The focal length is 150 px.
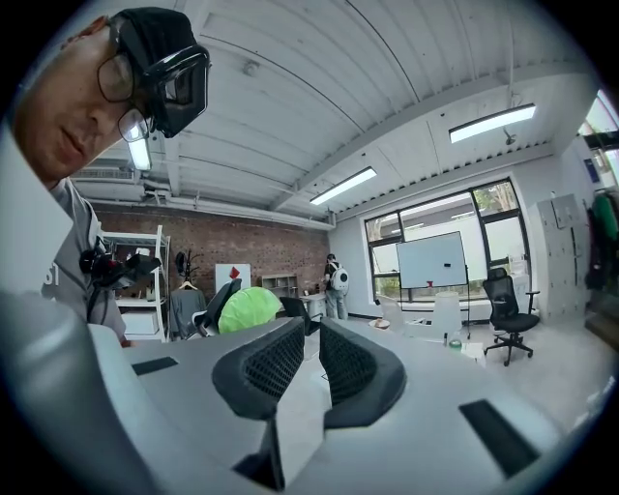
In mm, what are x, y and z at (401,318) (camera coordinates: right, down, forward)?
(1036, 815, 1406)

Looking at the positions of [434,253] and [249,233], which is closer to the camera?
[434,253]

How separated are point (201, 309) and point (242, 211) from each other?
1.809 metres

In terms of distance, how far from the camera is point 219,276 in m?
1.854

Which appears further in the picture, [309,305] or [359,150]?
[309,305]

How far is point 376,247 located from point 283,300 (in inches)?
106.59

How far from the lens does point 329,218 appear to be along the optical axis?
13.731 feet

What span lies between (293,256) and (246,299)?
132.85 inches

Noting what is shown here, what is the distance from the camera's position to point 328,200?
10.686 feet

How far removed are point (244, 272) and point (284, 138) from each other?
1.929 m

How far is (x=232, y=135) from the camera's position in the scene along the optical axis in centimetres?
133.1

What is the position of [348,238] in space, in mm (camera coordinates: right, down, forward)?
(1057, -243, 3982)

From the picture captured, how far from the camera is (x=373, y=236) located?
3.692 m

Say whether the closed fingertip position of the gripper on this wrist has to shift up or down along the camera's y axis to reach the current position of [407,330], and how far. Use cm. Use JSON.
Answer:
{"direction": "down", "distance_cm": 61.2}

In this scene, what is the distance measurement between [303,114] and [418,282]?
10.186 feet

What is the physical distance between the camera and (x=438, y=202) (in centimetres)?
250.4

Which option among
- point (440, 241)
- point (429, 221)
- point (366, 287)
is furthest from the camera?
point (366, 287)

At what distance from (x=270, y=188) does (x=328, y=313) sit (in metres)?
3.012

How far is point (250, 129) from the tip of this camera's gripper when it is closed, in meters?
1.931

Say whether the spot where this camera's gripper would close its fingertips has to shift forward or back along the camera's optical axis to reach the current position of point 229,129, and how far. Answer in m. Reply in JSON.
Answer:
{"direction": "forward", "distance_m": 1.124}

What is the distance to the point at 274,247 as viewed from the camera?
323.8 cm

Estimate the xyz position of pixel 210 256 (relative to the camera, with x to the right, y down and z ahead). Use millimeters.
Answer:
(-1802, 173, 2321)

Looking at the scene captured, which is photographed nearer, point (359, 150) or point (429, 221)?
point (359, 150)

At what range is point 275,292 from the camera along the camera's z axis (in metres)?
2.950

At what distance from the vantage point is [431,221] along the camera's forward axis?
2.645 meters

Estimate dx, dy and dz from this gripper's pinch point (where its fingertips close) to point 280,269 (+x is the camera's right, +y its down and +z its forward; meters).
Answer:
(-0.667, 0.452, 3.142)

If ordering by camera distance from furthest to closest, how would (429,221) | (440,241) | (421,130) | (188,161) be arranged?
(429,221)
(440,241)
(188,161)
(421,130)
